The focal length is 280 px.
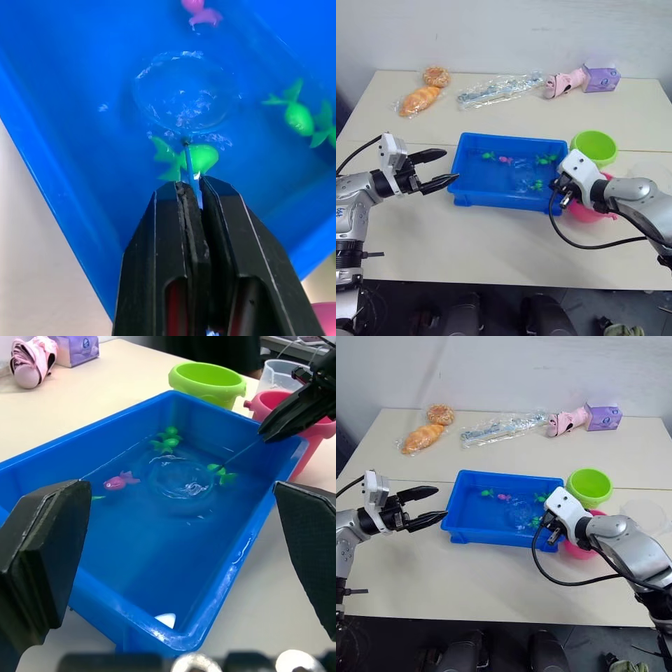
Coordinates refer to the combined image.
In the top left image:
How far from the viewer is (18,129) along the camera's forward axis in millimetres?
99

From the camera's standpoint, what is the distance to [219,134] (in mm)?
171

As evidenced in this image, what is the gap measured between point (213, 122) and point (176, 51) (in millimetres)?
56

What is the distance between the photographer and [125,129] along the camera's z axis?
0.527ft

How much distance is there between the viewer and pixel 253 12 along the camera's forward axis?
198 mm

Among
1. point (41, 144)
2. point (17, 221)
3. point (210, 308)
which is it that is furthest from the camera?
point (17, 221)

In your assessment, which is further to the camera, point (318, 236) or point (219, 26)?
point (219, 26)

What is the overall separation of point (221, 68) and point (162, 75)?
0.04 m

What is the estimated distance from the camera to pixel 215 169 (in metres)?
0.16

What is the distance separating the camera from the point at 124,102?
166 mm

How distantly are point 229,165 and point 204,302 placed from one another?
4.45 inches

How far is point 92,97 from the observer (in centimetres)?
16.4

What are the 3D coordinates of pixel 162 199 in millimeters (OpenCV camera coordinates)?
(-2, 9, 76)

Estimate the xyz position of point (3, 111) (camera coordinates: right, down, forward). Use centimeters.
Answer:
(-6.1, -2.1, 10.0)

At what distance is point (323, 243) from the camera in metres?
0.10

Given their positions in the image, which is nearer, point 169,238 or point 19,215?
point 169,238
